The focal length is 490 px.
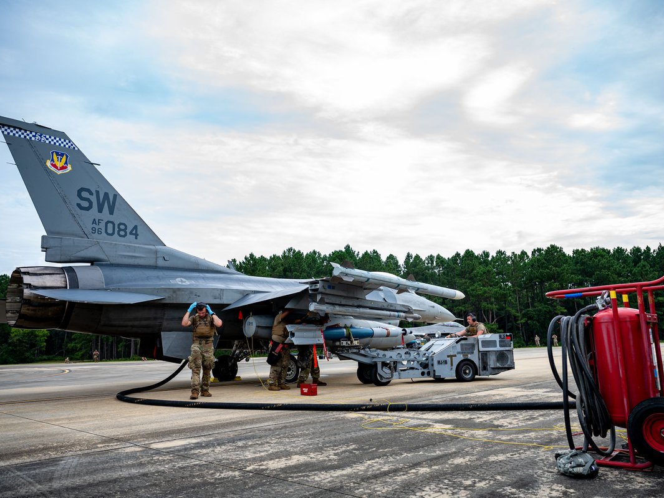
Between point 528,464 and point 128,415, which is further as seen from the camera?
point 128,415

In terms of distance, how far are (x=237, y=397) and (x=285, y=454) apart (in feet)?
18.1

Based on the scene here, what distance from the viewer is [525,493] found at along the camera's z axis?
3.35 metres

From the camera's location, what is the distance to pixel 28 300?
10.2 m

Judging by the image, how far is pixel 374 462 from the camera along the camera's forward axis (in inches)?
169

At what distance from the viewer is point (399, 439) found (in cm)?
526

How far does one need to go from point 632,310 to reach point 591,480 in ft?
4.79

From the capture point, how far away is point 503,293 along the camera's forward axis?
221ft

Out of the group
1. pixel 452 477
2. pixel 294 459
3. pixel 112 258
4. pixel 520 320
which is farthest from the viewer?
pixel 520 320

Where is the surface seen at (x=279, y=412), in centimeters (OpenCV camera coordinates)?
(-81, 255, 758)

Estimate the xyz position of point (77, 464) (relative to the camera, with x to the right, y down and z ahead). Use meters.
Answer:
(-2.31, 1.97, 4.47)

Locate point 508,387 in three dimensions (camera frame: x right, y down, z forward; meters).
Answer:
(3.66, 2.89, 10.05)

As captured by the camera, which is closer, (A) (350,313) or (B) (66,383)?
(A) (350,313)

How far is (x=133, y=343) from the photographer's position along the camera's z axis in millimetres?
65715

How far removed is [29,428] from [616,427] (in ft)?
24.5

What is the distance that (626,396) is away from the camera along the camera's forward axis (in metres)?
4.04

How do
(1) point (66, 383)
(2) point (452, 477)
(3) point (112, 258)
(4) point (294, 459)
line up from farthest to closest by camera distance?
(1) point (66, 383) > (3) point (112, 258) > (4) point (294, 459) > (2) point (452, 477)

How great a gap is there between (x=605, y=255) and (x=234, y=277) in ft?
257

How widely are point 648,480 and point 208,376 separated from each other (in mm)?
8220

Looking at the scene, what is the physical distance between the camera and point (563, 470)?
12.3 feet

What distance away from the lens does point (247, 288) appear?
45.0 feet

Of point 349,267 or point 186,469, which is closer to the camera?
point 186,469

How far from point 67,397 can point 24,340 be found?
62673mm
